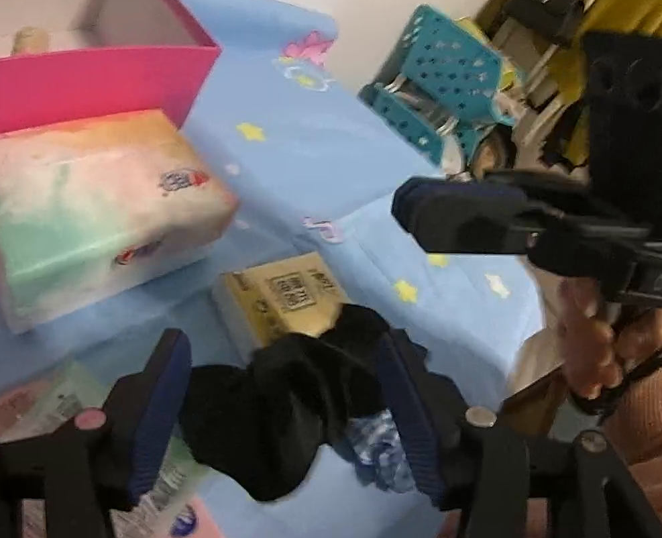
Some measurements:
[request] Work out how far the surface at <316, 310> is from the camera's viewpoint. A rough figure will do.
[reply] Approximately 24cm.
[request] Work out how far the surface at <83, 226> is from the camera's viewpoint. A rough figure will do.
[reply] Approximately 15cm.
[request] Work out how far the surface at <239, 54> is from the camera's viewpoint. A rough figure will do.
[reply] Approximately 44cm.
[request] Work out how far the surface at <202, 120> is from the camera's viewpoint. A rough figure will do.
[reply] Approximately 32cm.
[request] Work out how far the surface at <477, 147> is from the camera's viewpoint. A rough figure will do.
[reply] Approximately 111cm.
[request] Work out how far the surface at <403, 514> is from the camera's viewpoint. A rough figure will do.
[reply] Approximately 21cm.
